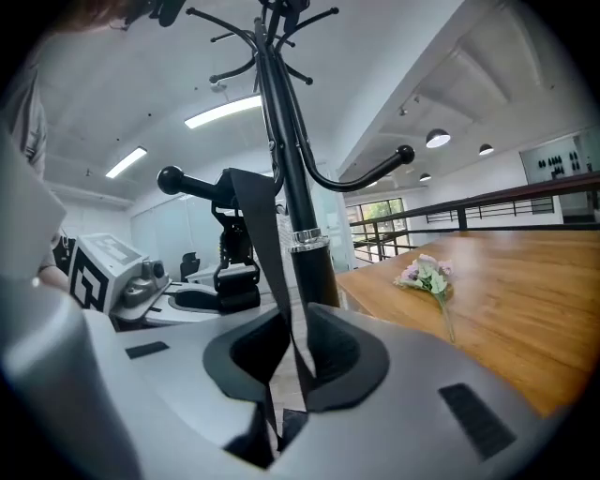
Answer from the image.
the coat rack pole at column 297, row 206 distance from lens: 6 inches
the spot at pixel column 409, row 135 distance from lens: 121 inches
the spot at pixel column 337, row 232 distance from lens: 107 inches
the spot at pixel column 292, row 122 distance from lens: 6 inches
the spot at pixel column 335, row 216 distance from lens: 105 inches
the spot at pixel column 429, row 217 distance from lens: 210 inches
